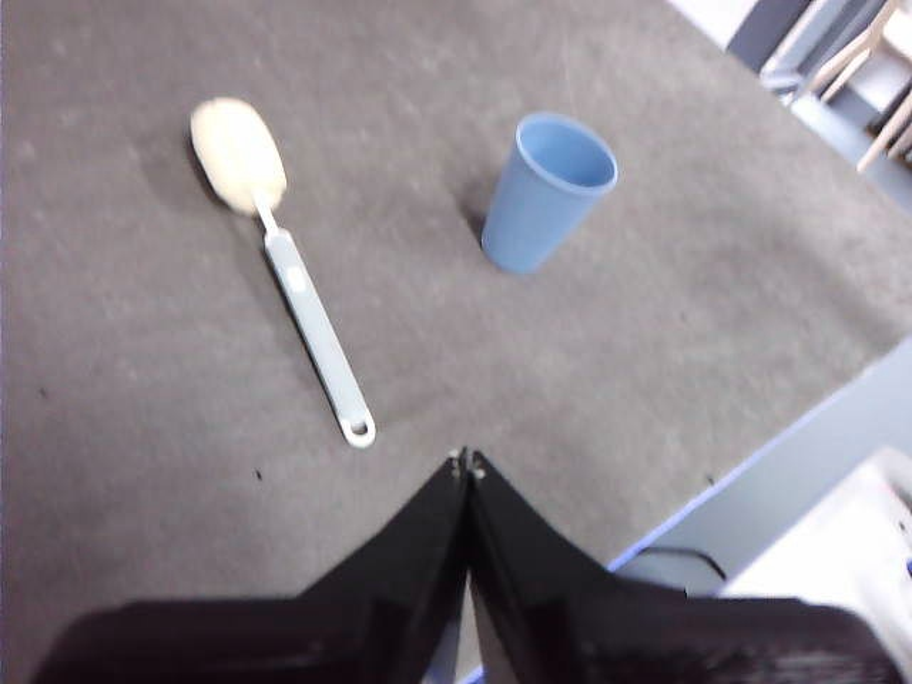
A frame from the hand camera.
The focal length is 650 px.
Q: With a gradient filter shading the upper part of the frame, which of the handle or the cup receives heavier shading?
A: The cup
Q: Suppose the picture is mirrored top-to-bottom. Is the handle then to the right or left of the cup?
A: Left
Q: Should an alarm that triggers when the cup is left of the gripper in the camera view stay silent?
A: Yes
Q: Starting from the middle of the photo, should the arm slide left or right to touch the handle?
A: Left
